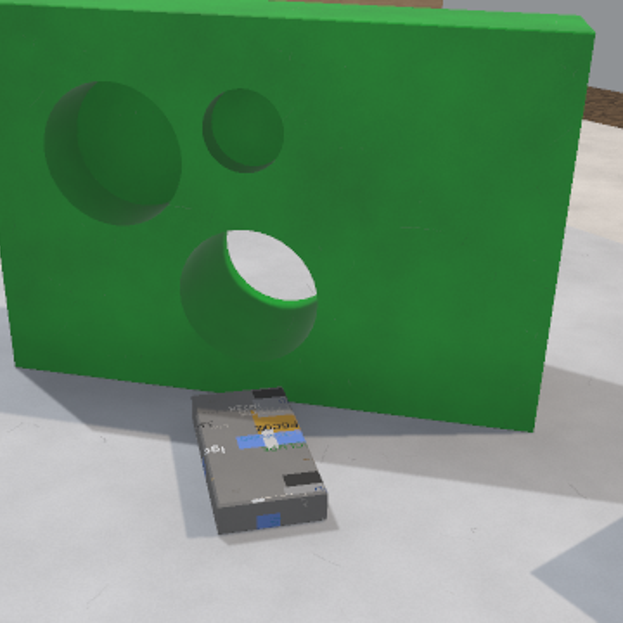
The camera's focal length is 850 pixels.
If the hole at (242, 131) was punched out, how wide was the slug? 3.0 centimeters
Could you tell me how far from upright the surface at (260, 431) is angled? 90°
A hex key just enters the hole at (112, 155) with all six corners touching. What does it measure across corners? 5.3 centimeters
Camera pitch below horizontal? 24°
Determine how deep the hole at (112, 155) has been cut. 2.7 centimeters
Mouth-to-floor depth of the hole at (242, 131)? 1.1 centimeters
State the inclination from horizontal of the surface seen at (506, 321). 90°
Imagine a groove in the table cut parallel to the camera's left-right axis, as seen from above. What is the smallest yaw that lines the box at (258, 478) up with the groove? 76°
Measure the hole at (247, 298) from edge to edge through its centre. 5.4 centimeters
